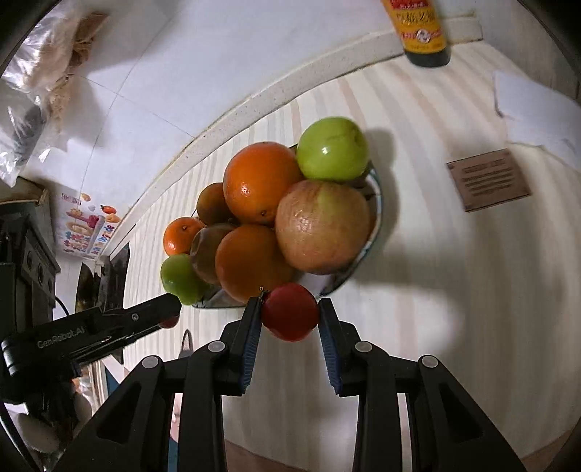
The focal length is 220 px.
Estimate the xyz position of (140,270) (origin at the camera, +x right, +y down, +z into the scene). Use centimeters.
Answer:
(-37.5, 5.6, 47.3)

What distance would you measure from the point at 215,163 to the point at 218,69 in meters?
0.168

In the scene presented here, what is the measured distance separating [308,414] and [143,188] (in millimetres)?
589

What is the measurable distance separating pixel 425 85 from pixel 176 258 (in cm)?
34.0

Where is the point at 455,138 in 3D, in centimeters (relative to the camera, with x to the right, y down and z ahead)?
(14.7, -9.8, 14.5)

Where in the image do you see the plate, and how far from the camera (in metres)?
[378,203], 0.151 metres

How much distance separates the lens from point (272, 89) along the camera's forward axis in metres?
0.275

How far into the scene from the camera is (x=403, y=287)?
0.491ft

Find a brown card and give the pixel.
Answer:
(488, 180)

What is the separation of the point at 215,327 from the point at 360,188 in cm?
22.2

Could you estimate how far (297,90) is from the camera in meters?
0.276

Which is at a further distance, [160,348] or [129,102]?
[160,348]

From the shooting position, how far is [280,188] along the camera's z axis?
16.6cm

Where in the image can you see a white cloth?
(534, 113)

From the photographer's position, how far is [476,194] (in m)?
0.129

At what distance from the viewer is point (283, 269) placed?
0.169m

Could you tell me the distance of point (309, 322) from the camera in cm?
10.7

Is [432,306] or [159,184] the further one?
[159,184]

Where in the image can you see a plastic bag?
(40, 73)

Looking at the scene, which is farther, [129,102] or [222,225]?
[129,102]

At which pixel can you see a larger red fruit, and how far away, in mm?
(289,313), 107 mm

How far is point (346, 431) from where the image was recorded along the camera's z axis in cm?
13.6
